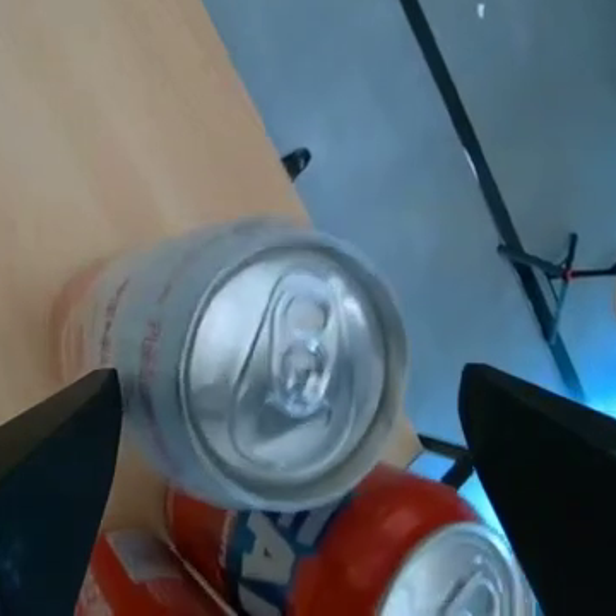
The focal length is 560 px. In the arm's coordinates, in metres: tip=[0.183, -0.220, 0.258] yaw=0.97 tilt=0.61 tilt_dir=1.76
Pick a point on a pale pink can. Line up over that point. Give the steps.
Pale pink can: pixel (272, 385)
Where the gripper would land: (288, 398)
Offset right in the image ≈ -0.004 m
Offset up in the image ≈ 0.003 m
Image right, in the arm's axes = (cos(yaw), sin(yaw)) = (cos(0.97), sin(0.97)) = (0.565, 0.825)
Image up, in the arm's axes = (-sin(yaw), cos(yaw)) = (-0.825, 0.565)
Move = offset right · image right + offset up · image up = -0.004 · (0.565, 0.825) + 0.003 · (-0.825, 0.565) = (-0.005, -0.002) m
Goal = tip + move = (0.183, -0.220) + (-0.005, -0.002) = (0.178, -0.222) m
Length of the move = √((-0.005)² + (-0.002)²) = 0.005 m
Already lined up (within 0.02 m)? 0.005 < 0.02, so yes
